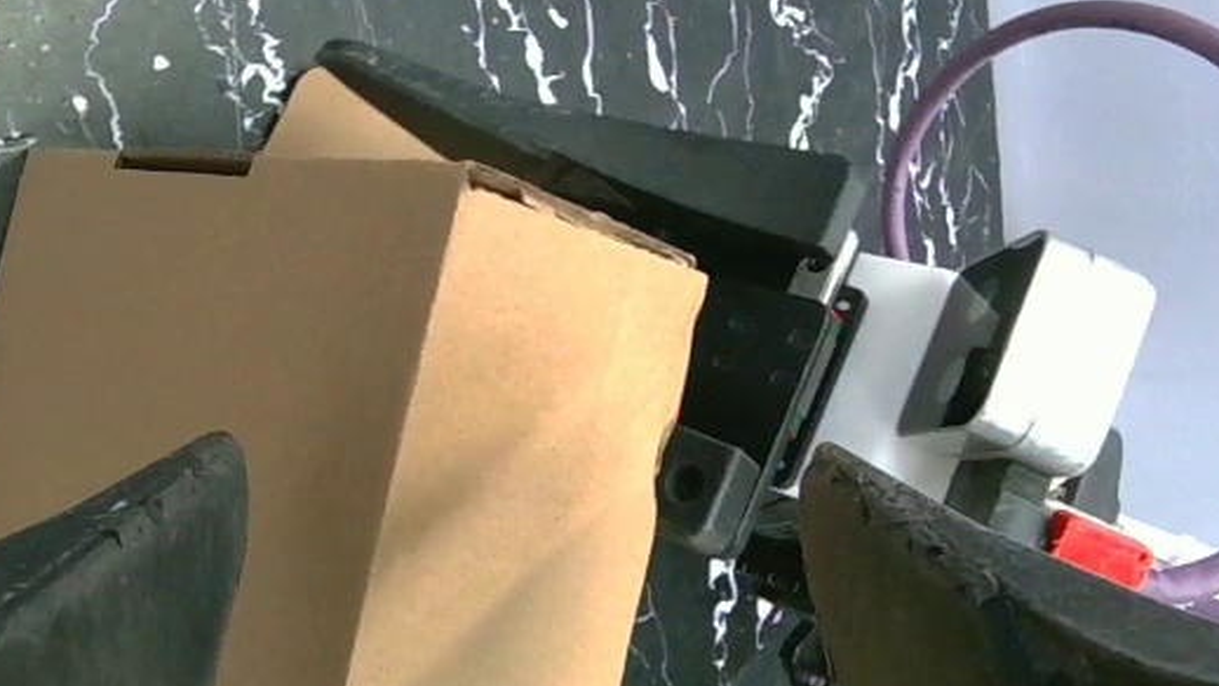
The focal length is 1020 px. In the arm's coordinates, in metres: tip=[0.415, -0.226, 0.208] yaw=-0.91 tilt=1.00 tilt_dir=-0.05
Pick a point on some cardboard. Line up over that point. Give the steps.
Cardboard: pixel (388, 315)
Going straight down, the gripper lands at: (38, 294)
Gap right in the picture ≈ -0.007 m (as if seen from straight overhead; perspective puts the point's pixel right of the landing spot)
Gap up in the picture ≈ 0.017 m (as if seen from straight overhead; perspective puts the point's pixel below the landing spot)
Picture right, in the arm's axes = (cos(yaw), sin(yaw)) = (cos(-0.91), sin(-0.91)) = (0.614, -0.790)
Picture up, in the arm's axes = (-sin(yaw), cos(yaw)) = (0.790, 0.614)
Move = gap right * picture right + gap up * picture up = -0.007 * (0.614, -0.790) + 0.017 * (0.790, 0.614) = (0.009, 0.016) m
New position = tip + move = (0.415, -0.226) + (0.009, 0.016) = (0.424, -0.210) m
Distance to move = sqrt(0.009^2 + 0.016^2) = 0.018 m
Already lined up (within 0.02 m)? 0.018 < 0.02, so yes
